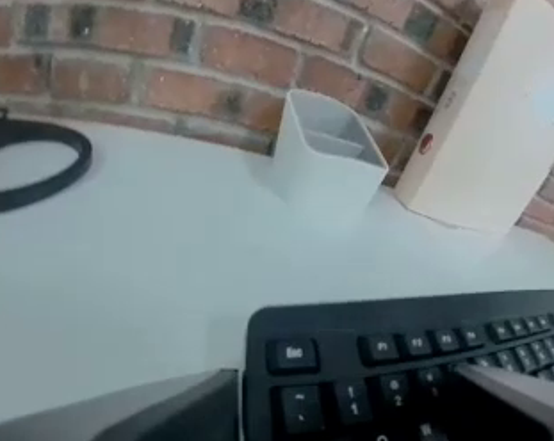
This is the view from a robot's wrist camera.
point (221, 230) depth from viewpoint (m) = 0.216
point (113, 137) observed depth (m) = 0.294
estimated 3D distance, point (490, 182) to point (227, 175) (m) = 0.347
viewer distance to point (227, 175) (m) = 0.286
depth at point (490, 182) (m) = 0.301
